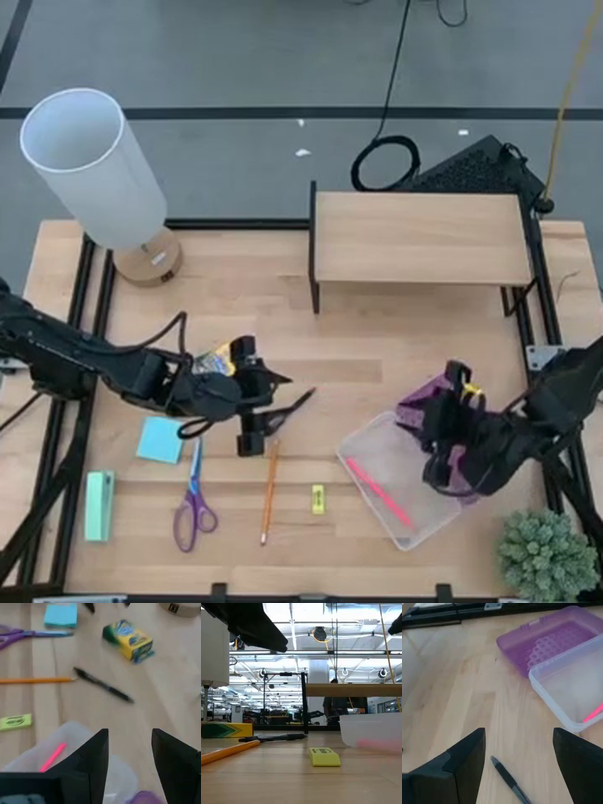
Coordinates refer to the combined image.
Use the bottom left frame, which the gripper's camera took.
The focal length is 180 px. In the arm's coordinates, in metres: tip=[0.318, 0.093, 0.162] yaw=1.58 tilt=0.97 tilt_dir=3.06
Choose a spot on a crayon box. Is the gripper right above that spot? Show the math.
Crayon box: at (128, 640)
Spot straight below the gripper: (104, 788)
Offset right in the image ~ 0.043 m
Offset up in the image ~ 0.300 m
Image right, in the arm's axes = (cos(yaw), sin(yaw)) = (cos(1.58), sin(1.58)) = (-0.009, 1.000)
Image up, in the arm's axes = (-sin(yaw), cos(yaw)) = (-1.000, -0.009)
Move = offset right * image right + offset up * image up = 0.043 * (-0.009, 1.000) + 0.300 * (-1.000, -0.009) = (-0.300, 0.040) m
Target = tip + move = (0.318, 0.093) + (-0.300, 0.040) = (0.018, 0.133) m
Length of the move = sqrt((-0.300)**2 + 0.040**2) = 0.303 m
Lined up (within 0.02 m)? 0.303 >= 0.02, so no
